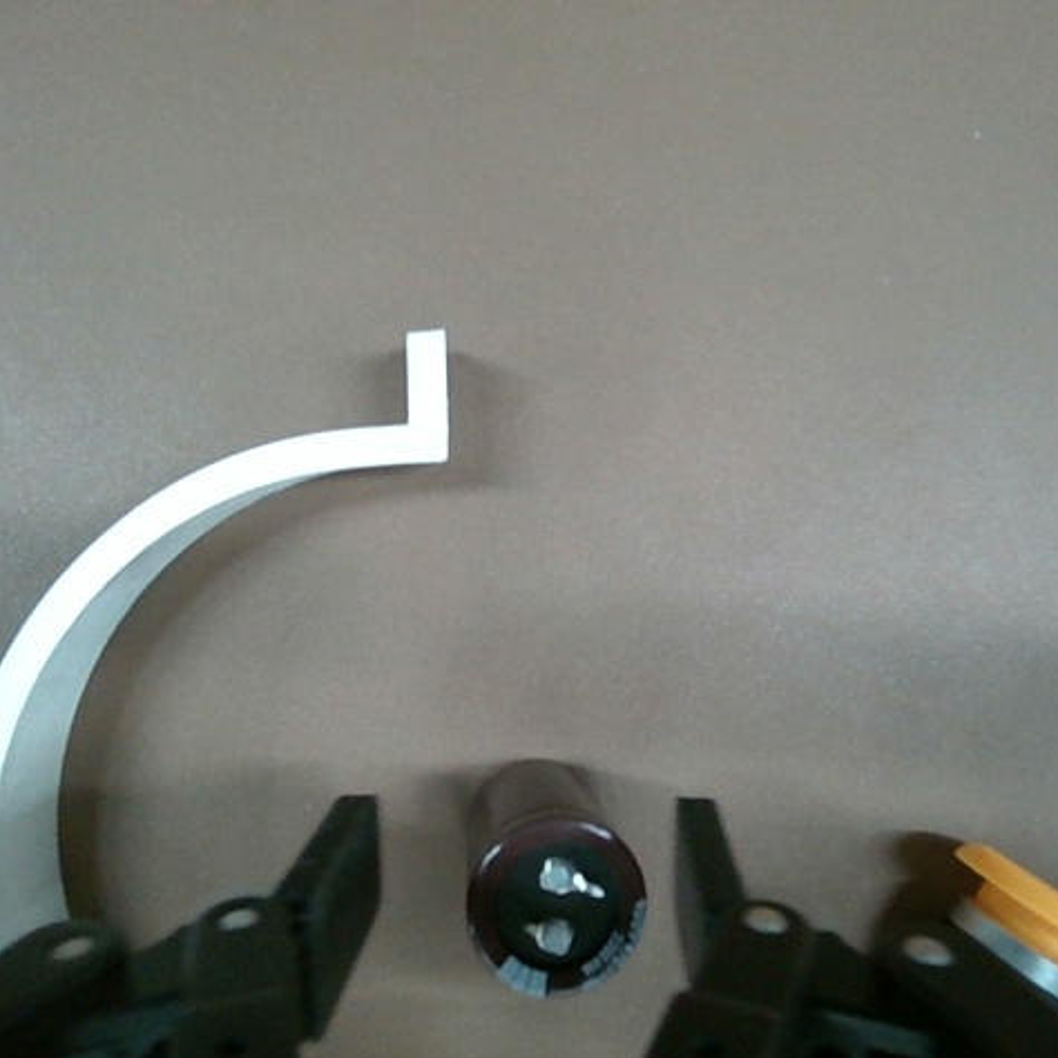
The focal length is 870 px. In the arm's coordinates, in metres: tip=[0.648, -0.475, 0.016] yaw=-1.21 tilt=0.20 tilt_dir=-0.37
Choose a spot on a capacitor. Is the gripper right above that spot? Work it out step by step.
Capacitor: at (556, 900)
Where the gripper would land: (524, 872)
Error right in the picture ≈ 0.003 m
Error up in the picture ≈ 0.005 m, after correcting for the viewing angle (in raw pixels, the point is below the landing spot)
Picture right, in the arm's axes = (cos(yaw), sin(yaw)) = (cos(-1.21), sin(-1.21)) = (0.353, -0.936)
Picture up, in the arm's axes = (-sin(yaw), cos(yaw)) = (0.936, 0.353)
Move = error right × picture right + error up × picture up = 0.003 × (0.353, -0.936) + 0.005 × (0.936, 0.353) = (0.006, -0.001) m
Target = tip + move = (0.648, -0.475) + (0.006, -0.001) = (0.654, -0.476) m
Distance to move = √(0.006² + (-0.001)²) = 0.006 m
Lined up (within 0.02 m)? 0.006 < 0.02, so yes
